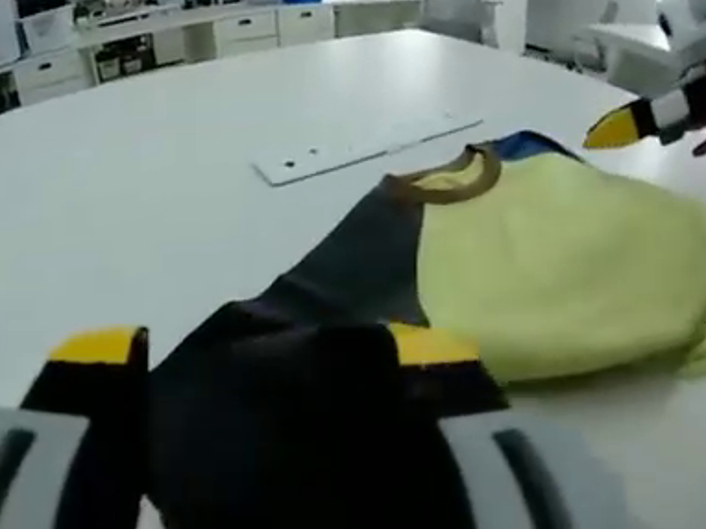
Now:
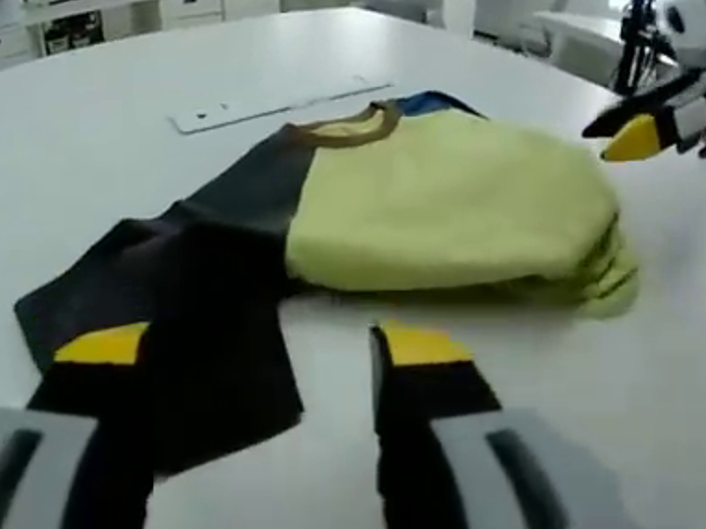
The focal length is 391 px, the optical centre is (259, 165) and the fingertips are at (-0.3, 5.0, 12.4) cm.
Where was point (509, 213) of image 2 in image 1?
[632, 281]
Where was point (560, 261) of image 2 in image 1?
[683, 333]
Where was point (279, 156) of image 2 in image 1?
[386, 215]
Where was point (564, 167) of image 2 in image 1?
[676, 222]
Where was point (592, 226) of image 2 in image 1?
out of view
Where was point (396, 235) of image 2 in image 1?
[527, 311]
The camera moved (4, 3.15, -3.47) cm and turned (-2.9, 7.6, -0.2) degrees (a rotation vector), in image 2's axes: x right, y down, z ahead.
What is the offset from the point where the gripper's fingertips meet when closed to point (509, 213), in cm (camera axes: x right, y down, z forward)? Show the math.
In image 1: (632, 281)
Lens distortion: too large to triangulate
Estimated depth: about 19.0 cm
Right of the camera: about 14.4 cm
Down from the camera: about 2.7 cm
From the fingertips = (right, down, depth) - fingertips = (14.4, 2.7, 19.0) - (-0.3, 5.0, 12.4) = (14.7, -2.3, 6.6) cm
Would closing now pinch that exact spot? no
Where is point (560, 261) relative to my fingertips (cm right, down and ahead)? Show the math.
In image 1: (683, 333)
Lens distortion: too large to triangulate
Estimated depth: about 15.7 cm
Right of the camera: about 16.1 cm
Down from the camera: about 5.1 cm
From the fingertips = (right, down, depth) - fingertips = (16.1, 5.1, 15.7) - (-0.3, 5.0, 12.4) = (16.4, 0.1, 3.3) cm
Would closing now pinch that exact spot? no
